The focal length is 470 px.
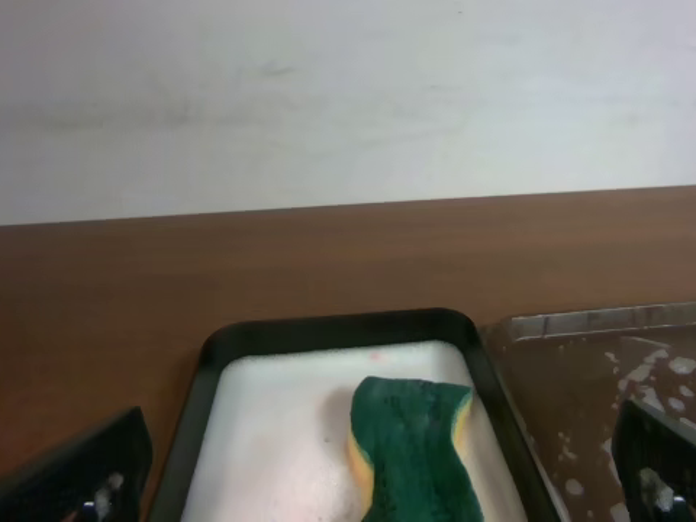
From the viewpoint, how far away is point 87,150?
606 mm

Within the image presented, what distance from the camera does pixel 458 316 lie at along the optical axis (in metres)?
0.344

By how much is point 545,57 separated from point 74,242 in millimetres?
620

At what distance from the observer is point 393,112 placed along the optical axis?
59.4 centimetres

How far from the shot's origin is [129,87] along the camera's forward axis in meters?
0.573

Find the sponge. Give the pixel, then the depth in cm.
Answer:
(413, 442), 25.6 cm

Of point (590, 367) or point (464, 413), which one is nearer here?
point (464, 413)

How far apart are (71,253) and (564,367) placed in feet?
1.766

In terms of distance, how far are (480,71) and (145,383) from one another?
1.643ft

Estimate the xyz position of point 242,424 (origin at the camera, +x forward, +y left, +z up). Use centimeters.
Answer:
(30.5, 6.6, -10.4)

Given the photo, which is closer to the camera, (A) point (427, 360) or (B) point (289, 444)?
(B) point (289, 444)

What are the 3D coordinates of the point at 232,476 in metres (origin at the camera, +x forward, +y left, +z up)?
(0.271, 0.065, -0.122)

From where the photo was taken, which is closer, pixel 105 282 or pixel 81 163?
pixel 105 282

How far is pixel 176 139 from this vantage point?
0.604m

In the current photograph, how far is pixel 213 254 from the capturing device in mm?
544

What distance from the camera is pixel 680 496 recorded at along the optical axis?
73mm

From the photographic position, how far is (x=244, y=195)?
0.641 metres

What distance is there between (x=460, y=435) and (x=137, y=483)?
21.4 centimetres

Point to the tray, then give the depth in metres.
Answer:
(673, 312), 0.375 metres
